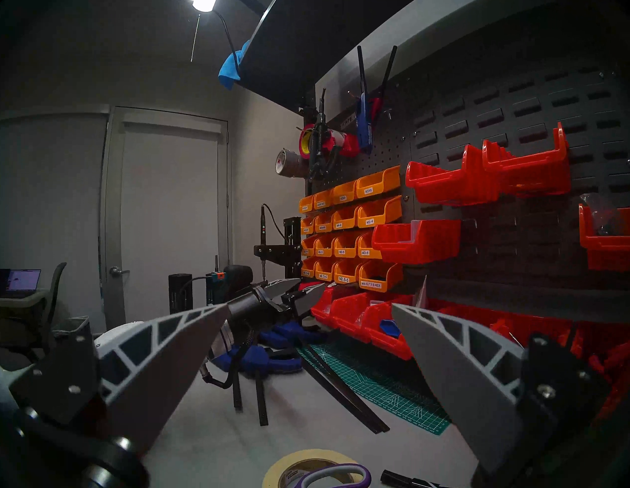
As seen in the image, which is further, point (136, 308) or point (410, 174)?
point (136, 308)

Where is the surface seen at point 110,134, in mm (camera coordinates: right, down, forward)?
(-1751, -939, 1734)

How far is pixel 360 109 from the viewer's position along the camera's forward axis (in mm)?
559

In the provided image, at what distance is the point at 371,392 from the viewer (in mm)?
430

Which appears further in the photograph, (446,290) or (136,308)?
(136,308)

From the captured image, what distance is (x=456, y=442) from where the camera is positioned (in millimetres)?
280

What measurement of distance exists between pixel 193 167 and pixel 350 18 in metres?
2.00

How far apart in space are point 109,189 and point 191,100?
3.709ft

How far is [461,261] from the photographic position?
0.47 metres

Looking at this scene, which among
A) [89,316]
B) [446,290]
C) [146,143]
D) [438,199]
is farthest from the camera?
[146,143]

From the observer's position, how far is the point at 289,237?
81.0cm

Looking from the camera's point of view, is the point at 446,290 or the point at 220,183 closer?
the point at 446,290

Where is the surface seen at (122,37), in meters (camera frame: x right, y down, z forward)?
(-1.679, -1.812, 1.512)

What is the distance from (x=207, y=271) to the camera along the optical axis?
220.1 centimetres

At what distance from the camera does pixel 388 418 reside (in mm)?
355

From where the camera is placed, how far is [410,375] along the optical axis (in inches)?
18.90

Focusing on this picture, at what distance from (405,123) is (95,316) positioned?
8.120 feet

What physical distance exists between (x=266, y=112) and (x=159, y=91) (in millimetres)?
1245

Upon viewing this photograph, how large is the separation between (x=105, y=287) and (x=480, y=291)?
7.944 feet

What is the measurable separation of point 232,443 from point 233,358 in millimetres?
126

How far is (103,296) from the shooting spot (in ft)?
5.63

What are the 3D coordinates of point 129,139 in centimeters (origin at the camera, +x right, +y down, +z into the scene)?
(-161.3, -90.9, 183.2)

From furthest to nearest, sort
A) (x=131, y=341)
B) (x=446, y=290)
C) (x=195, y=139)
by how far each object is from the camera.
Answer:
1. (x=195, y=139)
2. (x=446, y=290)
3. (x=131, y=341)
